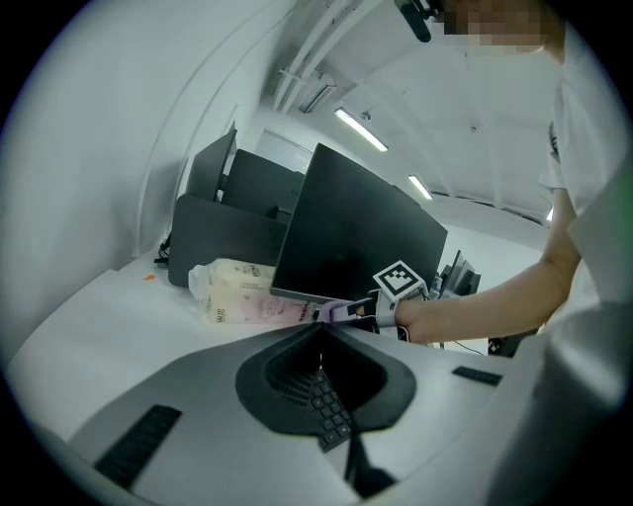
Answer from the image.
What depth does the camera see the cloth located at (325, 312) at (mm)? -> Approximately 269 mm
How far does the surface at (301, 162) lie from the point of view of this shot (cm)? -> Approximately 253.1 cm
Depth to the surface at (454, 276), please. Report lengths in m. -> Approximately 0.713 m
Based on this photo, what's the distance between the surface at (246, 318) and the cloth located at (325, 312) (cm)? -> Approximately 19.5 cm
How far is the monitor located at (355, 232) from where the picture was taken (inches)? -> Approximately 12.8 in
